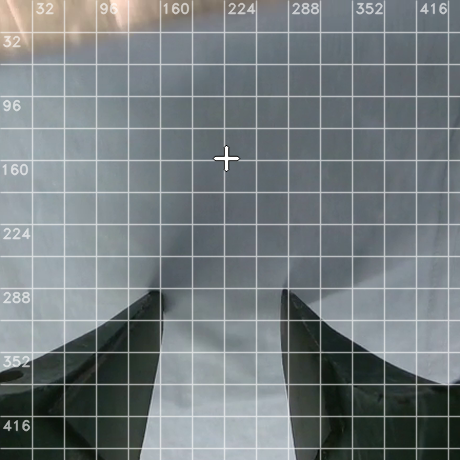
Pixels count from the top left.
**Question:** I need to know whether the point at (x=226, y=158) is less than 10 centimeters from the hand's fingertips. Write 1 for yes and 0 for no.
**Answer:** 1

